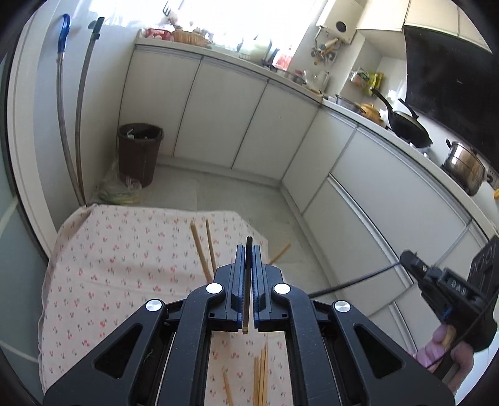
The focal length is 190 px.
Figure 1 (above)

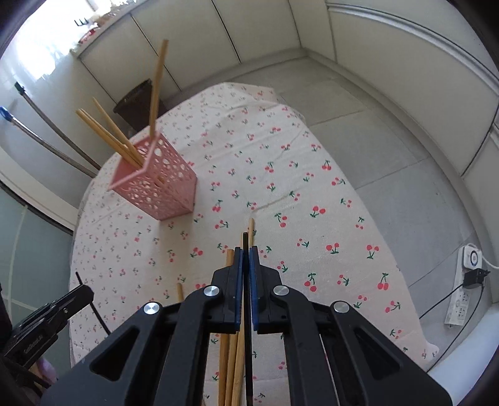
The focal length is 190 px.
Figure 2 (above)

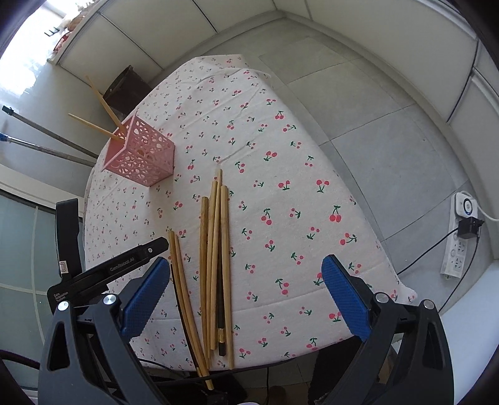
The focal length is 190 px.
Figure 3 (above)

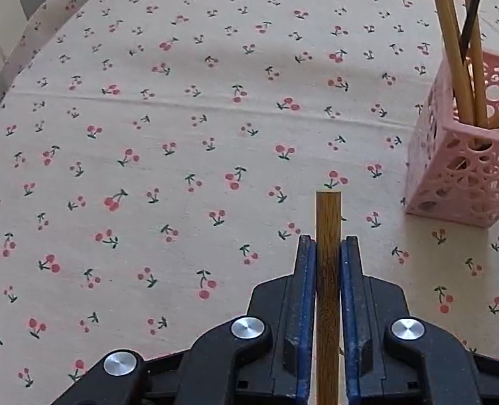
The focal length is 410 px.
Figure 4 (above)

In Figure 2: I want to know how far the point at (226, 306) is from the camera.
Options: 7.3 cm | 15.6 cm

7.3 cm

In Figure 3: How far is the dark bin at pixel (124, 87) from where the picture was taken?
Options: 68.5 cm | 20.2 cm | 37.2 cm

68.5 cm

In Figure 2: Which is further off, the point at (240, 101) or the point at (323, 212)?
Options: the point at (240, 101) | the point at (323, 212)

the point at (240, 101)

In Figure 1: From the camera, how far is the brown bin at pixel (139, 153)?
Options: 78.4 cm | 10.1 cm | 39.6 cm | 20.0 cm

78.4 cm

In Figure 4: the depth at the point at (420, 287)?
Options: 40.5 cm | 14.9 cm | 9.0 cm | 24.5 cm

24.5 cm

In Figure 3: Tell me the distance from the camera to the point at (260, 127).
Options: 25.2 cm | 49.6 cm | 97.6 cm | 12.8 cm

25.2 cm

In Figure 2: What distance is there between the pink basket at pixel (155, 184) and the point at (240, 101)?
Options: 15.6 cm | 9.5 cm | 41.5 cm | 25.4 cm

25.4 cm

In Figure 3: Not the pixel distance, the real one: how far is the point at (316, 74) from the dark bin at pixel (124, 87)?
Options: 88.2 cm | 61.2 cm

88.2 cm

